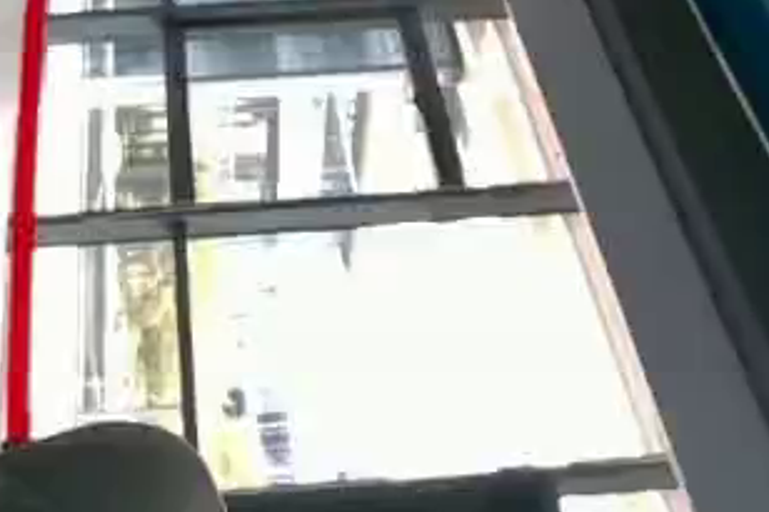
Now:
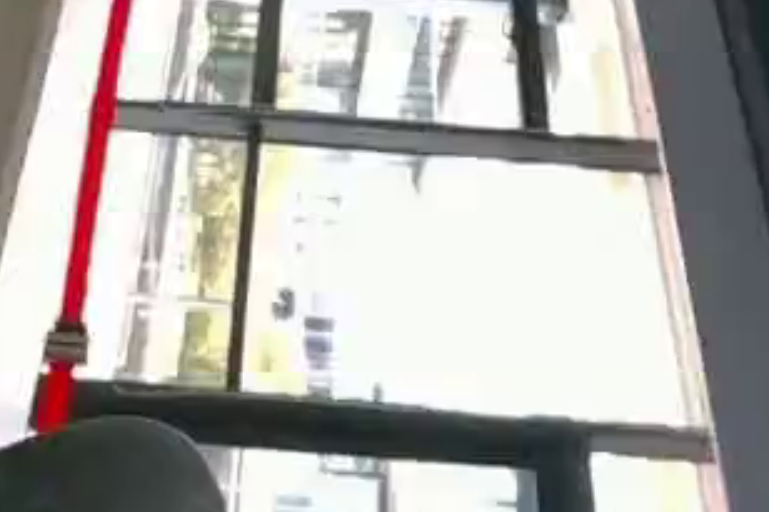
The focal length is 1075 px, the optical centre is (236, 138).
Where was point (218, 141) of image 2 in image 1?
[144, 246]
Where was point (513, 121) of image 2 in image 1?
[429, 184]
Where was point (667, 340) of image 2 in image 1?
[615, 378]
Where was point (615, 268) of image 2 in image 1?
[551, 310]
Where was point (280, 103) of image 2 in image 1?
[201, 201]
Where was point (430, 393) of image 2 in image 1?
[392, 466]
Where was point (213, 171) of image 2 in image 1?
[144, 279]
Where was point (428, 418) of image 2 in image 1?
[394, 490]
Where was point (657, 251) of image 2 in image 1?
[591, 291]
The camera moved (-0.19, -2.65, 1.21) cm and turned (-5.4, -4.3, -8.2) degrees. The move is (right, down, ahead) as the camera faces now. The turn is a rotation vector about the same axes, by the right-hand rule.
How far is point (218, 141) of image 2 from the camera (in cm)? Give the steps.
In image 1: (144, 246)
Lens distortion: small
Without the rotation = (144, 246) rotated by (5.4, 4.3, 8.2) degrees = (218, 136)
Disparity in y = 136 - 141 = -5 px, too small to triangulate
Depth ≈ 482.4 cm
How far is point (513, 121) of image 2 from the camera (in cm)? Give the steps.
In image 1: (429, 184)
Lens distortion: small
Without the rotation = (429, 184) rotated by (5.4, 4.3, 8.2) degrees = (512, 116)
Disparity in y = 116 - 121 = -5 px, too small to triangulate
Depth ≈ 487.5 cm
